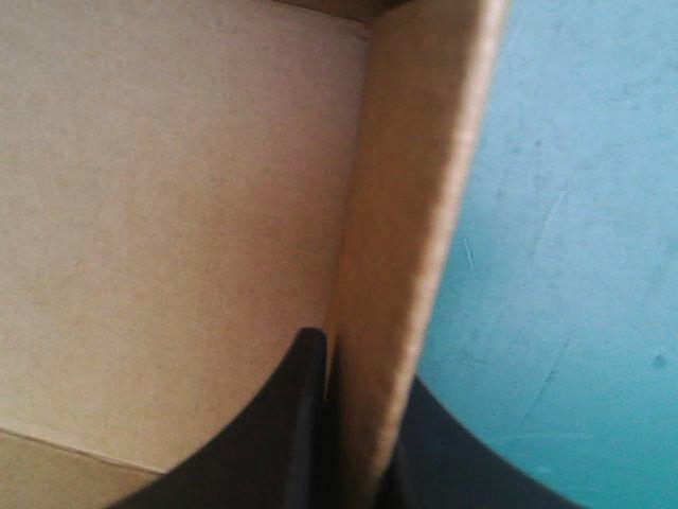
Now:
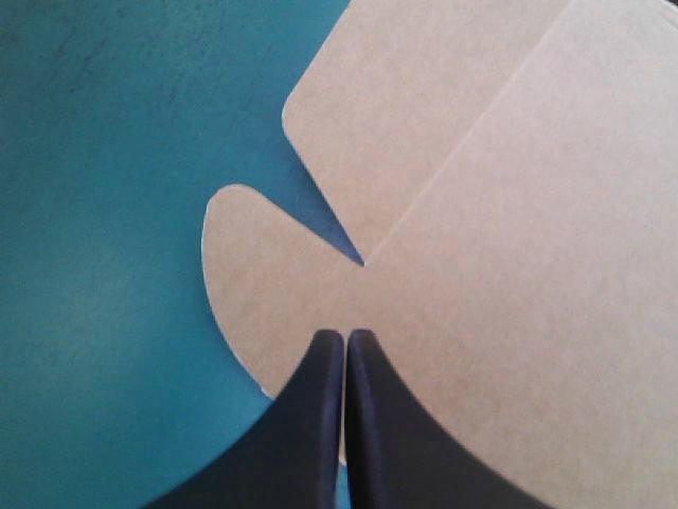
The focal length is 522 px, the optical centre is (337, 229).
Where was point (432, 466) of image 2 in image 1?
on the gripper
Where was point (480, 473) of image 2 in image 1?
on the gripper
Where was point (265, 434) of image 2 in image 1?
on the gripper
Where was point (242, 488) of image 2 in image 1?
on the gripper
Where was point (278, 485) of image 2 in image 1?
on the gripper
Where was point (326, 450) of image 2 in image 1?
on the gripper
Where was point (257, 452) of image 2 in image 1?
on the gripper
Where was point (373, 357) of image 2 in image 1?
on the gripper
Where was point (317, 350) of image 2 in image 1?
on the gripper
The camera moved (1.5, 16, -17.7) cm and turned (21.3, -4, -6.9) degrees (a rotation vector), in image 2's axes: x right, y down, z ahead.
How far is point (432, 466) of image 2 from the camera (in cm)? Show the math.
Match in image 1: it moves with the camera, so can't triangulate
Estimated depth ≈ 6.9 cm
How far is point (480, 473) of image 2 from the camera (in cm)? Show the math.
Match in image 1: it moves with the camera, so can't triangulate
Estimated depth ≈ 6.8 cm
